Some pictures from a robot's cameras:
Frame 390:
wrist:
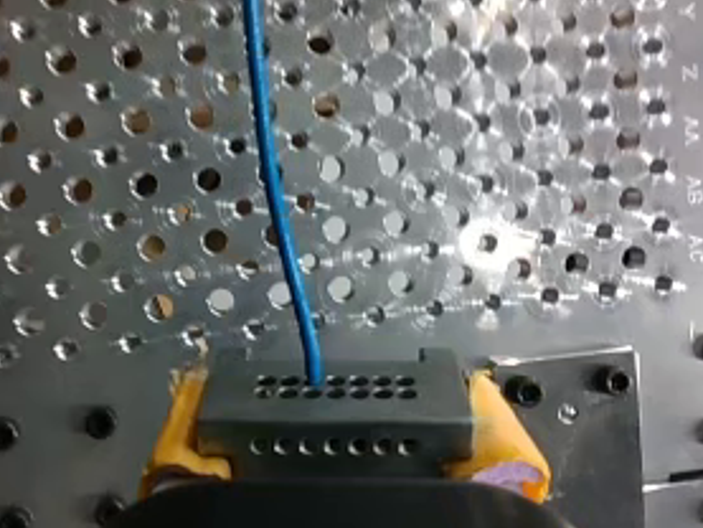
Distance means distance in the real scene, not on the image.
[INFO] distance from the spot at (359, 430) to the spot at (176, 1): 17.7 centimeters
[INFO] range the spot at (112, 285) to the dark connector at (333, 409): 15.2 centimeters
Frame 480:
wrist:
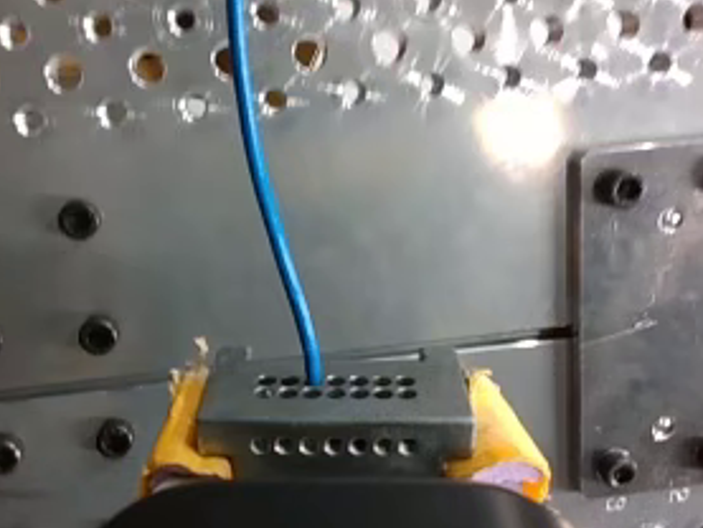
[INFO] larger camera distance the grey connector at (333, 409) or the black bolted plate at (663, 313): the black bolted plate
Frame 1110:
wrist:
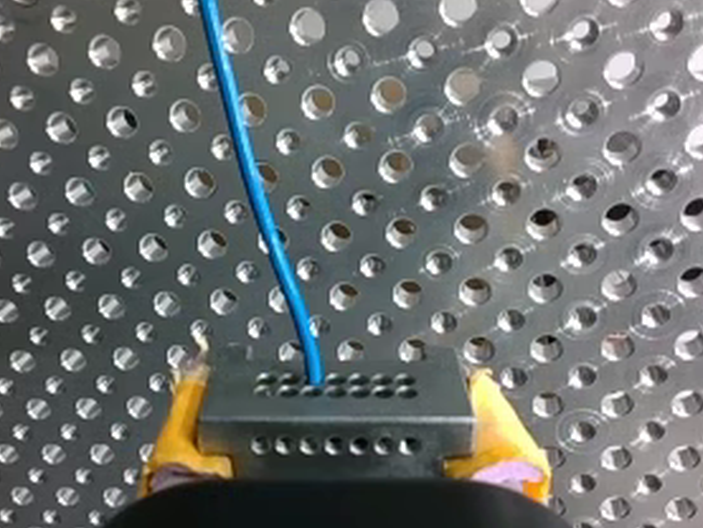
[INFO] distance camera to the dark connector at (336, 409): 11.7 centimeters
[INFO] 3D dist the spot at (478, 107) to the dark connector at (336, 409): 11.9 centimeters
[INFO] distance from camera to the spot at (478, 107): 21.0 centimeters
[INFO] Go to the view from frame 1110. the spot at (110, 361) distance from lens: 26.3 centimeters
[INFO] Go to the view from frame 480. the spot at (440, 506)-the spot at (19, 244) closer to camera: the spot at (440, 506)
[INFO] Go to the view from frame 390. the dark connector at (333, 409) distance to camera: 11.0 centimeters
